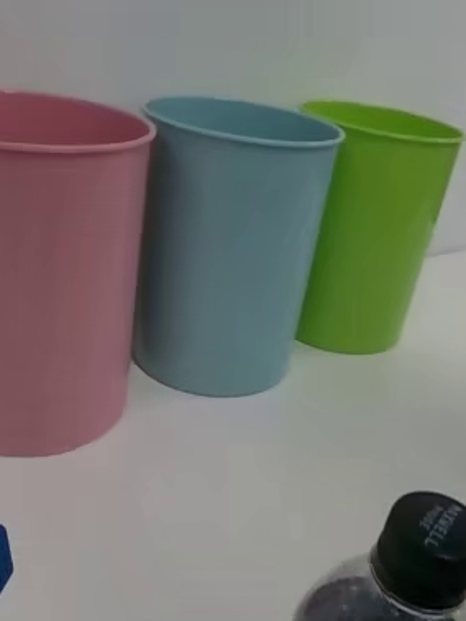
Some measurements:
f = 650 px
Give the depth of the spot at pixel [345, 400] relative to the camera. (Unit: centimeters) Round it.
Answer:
59
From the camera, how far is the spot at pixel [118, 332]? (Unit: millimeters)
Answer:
475
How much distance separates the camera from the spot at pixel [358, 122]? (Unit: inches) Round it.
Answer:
27
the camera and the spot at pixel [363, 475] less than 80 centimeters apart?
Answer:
yes
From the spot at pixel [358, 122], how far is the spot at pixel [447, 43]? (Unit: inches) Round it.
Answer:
7
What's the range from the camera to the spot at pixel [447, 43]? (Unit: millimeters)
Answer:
758
